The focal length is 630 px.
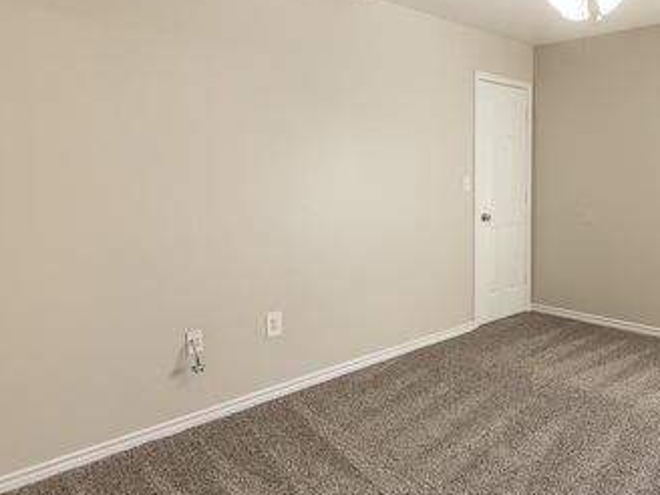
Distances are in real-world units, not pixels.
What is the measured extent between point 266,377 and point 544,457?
158 cm

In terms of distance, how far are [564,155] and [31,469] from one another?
13.2 feet

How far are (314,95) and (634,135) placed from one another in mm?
2392

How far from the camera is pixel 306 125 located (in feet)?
11.8

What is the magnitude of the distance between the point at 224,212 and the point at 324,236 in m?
0.66

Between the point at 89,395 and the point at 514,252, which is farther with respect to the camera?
the point at 514,252

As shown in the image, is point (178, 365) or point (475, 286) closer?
point (178, 365)

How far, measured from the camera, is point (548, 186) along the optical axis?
4949 mm

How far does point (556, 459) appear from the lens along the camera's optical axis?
257 cm

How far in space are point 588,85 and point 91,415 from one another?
13.0 feet

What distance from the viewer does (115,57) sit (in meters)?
2.93

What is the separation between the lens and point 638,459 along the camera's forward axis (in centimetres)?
250

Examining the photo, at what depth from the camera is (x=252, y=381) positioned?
346cm

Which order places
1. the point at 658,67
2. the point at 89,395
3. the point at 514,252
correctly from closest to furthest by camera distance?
the point at 89,395, the point at 658,67, the point at 514,252

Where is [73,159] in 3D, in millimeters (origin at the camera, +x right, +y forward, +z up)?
(-1023, 2839, 356)

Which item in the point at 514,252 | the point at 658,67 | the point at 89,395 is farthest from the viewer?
the point at 514,252

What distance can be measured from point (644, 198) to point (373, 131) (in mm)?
2073

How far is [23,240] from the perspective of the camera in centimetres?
274

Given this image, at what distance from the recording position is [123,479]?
2.74 metres

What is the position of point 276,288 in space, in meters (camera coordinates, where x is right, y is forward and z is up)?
(-0.27, 3.52, -0.23)

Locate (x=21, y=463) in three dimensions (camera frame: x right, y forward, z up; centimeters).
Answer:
(-121, 276, -88)

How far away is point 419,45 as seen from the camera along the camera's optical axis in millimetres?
4146

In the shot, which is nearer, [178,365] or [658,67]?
[178,365]
